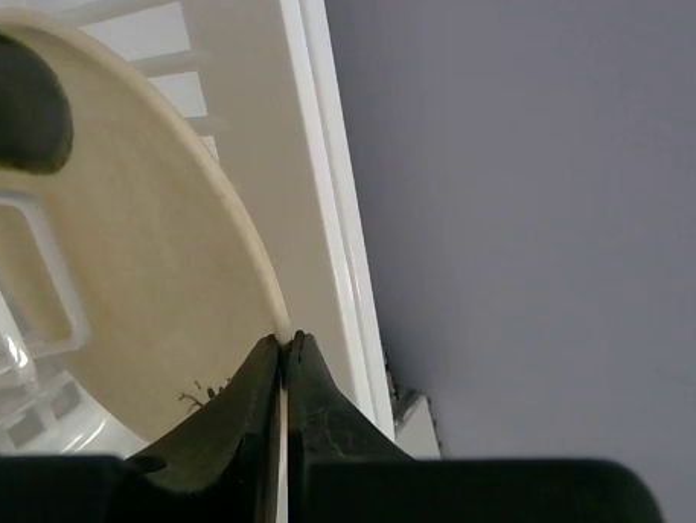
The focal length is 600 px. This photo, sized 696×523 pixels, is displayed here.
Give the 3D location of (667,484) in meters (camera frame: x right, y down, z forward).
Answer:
(0.244, 0.170, 0.470)

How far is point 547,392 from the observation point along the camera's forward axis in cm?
49.4

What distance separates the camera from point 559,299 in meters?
0.441

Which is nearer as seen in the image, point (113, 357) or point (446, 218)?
point (113, 357)

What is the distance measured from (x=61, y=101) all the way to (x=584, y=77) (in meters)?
0.293

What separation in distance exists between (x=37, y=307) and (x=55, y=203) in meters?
0.047

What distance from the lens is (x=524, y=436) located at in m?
0.535

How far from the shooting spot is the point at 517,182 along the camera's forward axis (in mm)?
410

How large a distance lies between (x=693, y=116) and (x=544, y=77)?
0.269ft

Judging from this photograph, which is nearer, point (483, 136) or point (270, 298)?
point (270, 298)

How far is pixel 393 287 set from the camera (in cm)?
52.0

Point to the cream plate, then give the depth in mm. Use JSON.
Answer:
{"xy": [125, 252], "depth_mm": 178}

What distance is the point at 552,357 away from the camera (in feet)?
1.552

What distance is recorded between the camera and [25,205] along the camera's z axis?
18.8cm

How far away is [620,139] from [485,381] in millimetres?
243

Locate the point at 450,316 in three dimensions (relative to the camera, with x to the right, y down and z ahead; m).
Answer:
(0.084, 0.046, 0.506)

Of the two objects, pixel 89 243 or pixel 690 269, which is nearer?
pixel 89 243

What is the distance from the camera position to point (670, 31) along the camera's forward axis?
0.319 meters
